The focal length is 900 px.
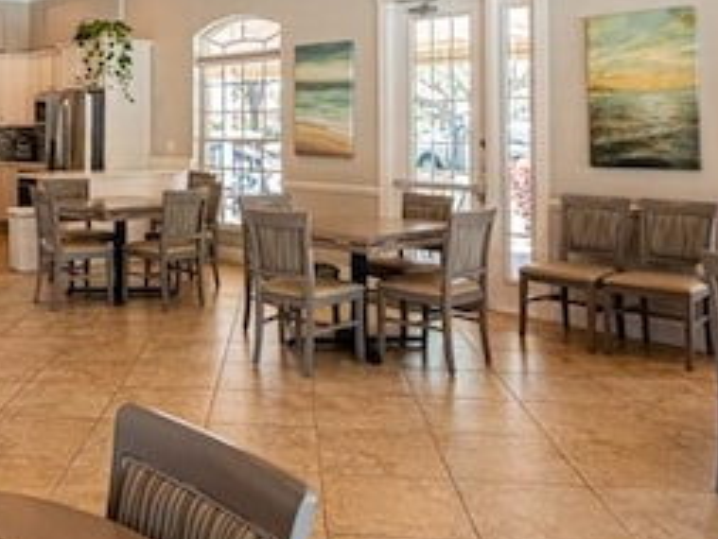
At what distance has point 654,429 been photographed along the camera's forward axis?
14.7 ft

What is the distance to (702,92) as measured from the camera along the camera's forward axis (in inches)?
236

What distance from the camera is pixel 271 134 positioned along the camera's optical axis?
28.6ft

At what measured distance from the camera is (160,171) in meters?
9.12

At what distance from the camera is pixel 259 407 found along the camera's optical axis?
4536 mm

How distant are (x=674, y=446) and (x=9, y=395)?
3.13m

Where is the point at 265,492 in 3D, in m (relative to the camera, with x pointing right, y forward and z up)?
(-0.14, 1.28, -0.31)

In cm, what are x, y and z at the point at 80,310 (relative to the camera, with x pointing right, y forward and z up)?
(-211, 661, -31)

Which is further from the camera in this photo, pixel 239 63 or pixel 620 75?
pixel 239 63

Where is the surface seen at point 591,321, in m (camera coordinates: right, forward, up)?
(1.38, 5.94, -0.30)

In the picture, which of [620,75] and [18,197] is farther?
[18,197]

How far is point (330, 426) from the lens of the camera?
430cm

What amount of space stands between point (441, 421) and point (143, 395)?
4.91 feet

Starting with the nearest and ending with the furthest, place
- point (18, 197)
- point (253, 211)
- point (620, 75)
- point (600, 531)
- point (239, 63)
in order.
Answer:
point (600, 531)
point (253, 211)
point (620, 75)
point (239, 63)
point (18, 197)

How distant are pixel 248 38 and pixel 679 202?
4500 mm

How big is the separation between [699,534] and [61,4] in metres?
9.97

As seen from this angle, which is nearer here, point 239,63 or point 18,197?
point 239,63

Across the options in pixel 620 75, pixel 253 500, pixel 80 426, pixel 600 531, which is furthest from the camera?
pixel 620 75

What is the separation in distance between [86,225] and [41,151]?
166 inches

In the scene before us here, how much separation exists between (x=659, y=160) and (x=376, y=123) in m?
2.37

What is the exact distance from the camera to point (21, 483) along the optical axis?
339 cm

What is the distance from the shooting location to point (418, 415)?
4526 millimetres

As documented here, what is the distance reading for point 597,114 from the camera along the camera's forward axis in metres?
6.41
